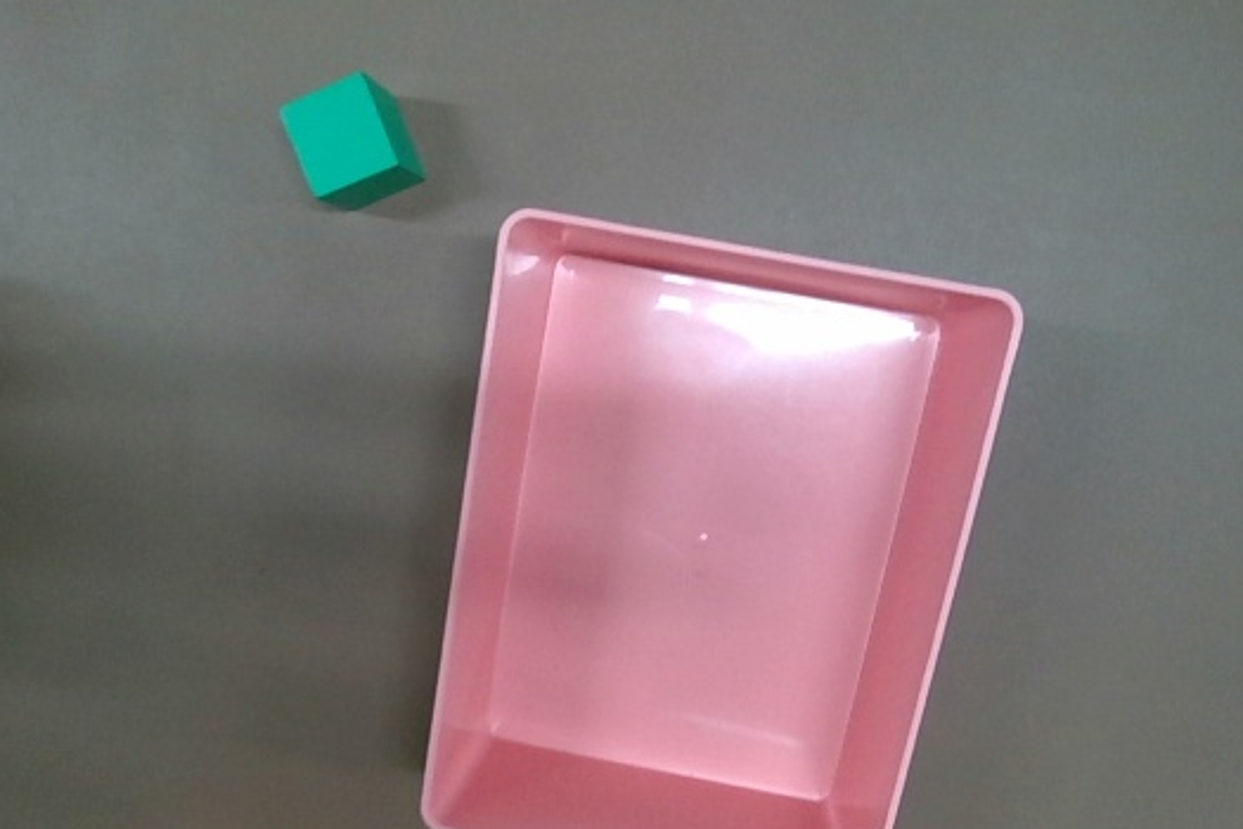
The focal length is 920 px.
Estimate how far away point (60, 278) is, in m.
0.543
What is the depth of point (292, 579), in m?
0.569
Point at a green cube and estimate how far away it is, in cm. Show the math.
Location: (356, 138)
Endpoints: (299, 165), (406, 121)
Size in the image = √((406 − 299)² + (165 − 121)²) = 116 px
Physical size ≈ 6.2 cm
Depth = focal length × physical size / size in the image = 920 × 6.2 / 116 = 49.2 cm
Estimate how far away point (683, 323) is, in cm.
51.6
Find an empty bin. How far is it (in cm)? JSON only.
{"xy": [955, 538], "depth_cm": 43.5}
